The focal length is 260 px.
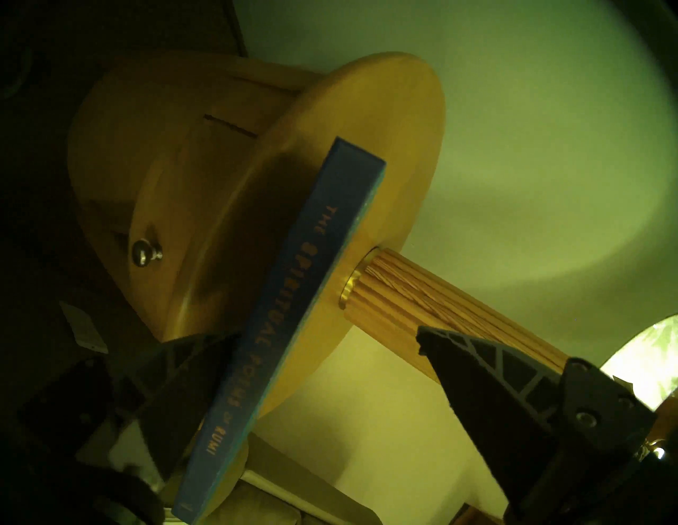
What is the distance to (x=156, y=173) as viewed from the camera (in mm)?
184

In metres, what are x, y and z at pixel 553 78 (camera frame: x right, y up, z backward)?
(0.317, 0.268, -0.292)

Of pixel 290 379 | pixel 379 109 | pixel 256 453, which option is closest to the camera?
pixel 379 109

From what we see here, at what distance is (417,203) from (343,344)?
816 mm

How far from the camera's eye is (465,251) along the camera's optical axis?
698 millimetres

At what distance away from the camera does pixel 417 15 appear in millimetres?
349

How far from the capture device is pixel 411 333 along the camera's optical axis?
298mm

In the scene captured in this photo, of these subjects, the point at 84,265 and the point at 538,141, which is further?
the point at 84,265

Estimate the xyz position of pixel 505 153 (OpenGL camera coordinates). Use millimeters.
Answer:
(314, 201, -440)

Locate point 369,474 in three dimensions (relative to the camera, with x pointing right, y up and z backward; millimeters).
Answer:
(124, -807, -871)

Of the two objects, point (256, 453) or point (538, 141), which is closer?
point (538, 141)

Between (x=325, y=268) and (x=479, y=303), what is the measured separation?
284mm

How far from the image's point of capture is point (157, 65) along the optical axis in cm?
27.2

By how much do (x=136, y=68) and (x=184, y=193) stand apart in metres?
0.363

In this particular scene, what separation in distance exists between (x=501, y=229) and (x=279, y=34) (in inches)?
27.71

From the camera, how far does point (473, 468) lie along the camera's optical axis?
0.851m

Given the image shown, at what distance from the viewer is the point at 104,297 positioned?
571 mm

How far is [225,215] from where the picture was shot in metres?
0.120

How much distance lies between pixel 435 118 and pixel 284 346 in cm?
31.9

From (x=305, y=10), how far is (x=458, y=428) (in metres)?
1.401

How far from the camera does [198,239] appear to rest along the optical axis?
12.3 cm

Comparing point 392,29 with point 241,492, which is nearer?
point 392,29

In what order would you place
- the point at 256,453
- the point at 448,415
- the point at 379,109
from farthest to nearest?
the point at 448,415, the point at 256,453, the point at 379,109
